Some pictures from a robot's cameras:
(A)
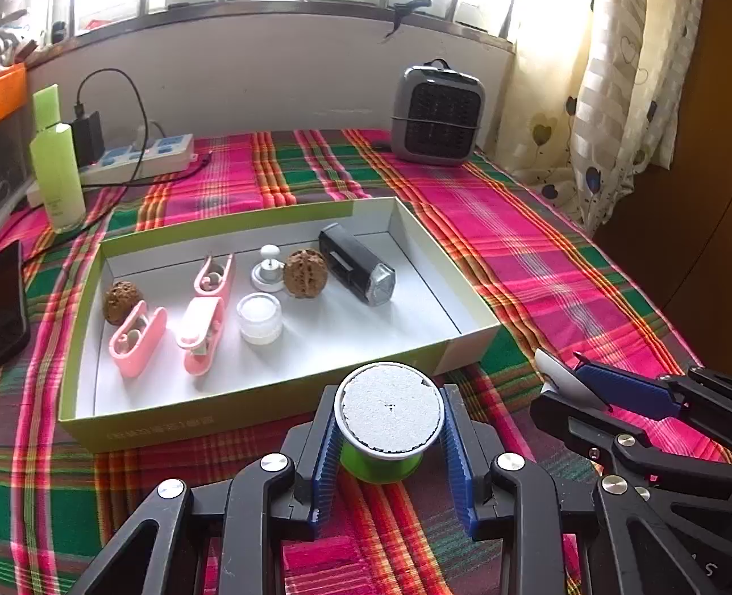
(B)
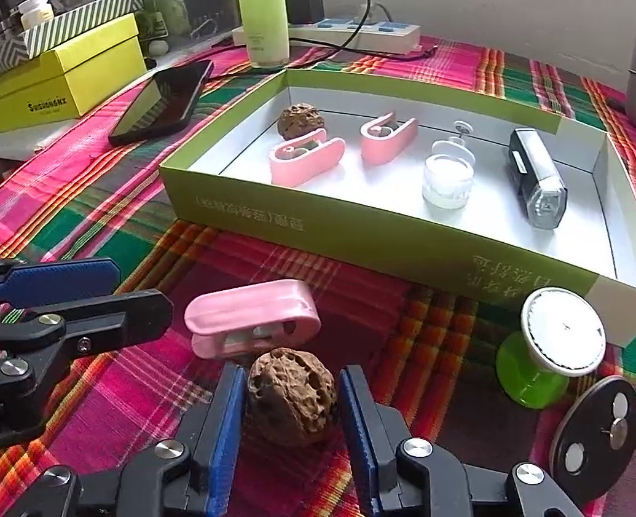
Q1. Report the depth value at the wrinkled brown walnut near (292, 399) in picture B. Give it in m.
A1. 0.101

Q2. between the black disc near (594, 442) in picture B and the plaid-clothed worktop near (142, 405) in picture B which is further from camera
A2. plaid-clothed worktop

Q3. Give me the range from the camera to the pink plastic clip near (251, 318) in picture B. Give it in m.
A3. 0.127

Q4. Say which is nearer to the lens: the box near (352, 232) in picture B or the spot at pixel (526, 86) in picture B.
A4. box near (352, 232) in picture B

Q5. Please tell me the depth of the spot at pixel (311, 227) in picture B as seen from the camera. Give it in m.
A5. 0.161

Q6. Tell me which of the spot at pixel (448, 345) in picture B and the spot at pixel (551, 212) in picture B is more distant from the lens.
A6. spot at pixel (551, 212) in picture B

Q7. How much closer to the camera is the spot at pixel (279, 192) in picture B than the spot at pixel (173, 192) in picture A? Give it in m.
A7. 0.169

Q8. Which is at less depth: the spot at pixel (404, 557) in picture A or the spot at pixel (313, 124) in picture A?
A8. spot at pixel (404, 557) in picture A

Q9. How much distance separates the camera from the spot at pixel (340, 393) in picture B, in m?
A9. 0.106

